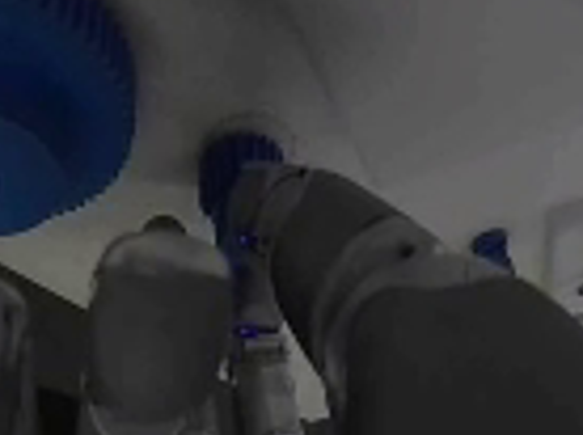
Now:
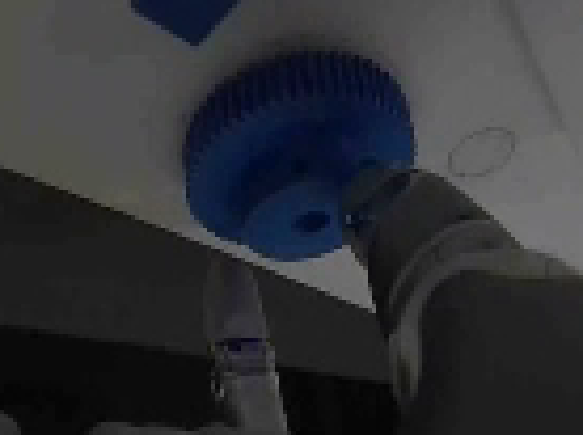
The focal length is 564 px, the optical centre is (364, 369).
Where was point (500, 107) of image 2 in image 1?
[260, 77]
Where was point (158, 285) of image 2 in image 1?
out of view
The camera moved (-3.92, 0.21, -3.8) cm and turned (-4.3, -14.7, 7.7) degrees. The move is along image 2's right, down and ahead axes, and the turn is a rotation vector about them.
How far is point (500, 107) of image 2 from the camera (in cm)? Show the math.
Same point in image 1: (260, 77)
Lens distortion: too large to triangulate
Depth by eye ≈ 15.3 cm
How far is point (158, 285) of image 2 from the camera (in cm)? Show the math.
Same point in image 1: out of view, so can't triangulate
Depth by eye ≈ 20.5 cm
